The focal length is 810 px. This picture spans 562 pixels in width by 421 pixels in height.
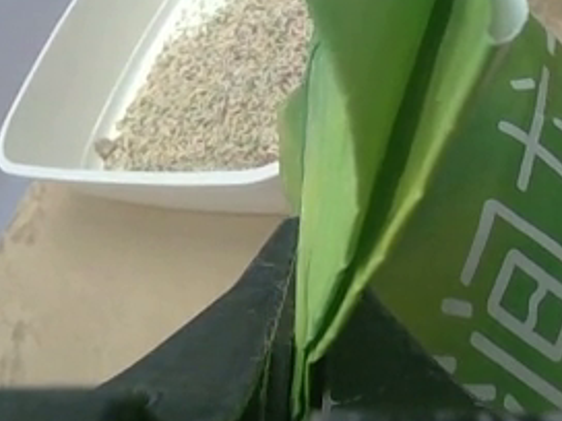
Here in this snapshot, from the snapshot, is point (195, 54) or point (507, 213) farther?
point (195, 54)

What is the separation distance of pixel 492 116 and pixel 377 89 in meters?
0.092

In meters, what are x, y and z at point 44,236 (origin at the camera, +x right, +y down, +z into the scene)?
(-0.188, 0.019, 0.672)

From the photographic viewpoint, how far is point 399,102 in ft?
0.314

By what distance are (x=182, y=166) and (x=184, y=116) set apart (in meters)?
0.044

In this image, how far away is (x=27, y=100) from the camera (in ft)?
2.095

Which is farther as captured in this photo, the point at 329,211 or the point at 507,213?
the point at 507,213

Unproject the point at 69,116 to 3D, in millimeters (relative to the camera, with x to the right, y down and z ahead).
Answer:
(-169, -76, 660)

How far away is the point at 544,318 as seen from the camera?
171 mm

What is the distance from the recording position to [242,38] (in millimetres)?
602

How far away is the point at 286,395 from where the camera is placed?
8.5 centimetres

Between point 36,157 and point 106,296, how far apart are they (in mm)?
126

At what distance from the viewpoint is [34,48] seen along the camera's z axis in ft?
2.486

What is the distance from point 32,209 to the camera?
0.708 meters

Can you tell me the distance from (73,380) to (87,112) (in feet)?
0.729

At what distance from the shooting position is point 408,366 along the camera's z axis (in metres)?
0.085

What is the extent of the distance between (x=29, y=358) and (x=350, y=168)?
54.9cm

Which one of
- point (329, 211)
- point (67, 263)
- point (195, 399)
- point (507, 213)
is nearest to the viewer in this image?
point (195, 399)

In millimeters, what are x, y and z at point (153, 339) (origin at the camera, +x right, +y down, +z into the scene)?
(-78, 79, 527)

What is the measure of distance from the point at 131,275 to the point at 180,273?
5.0 cm

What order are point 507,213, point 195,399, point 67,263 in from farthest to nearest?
point 67,263 > point 507,213 > point 195,399

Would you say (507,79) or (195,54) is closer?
(507,79)

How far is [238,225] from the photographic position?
52.6 centimetres
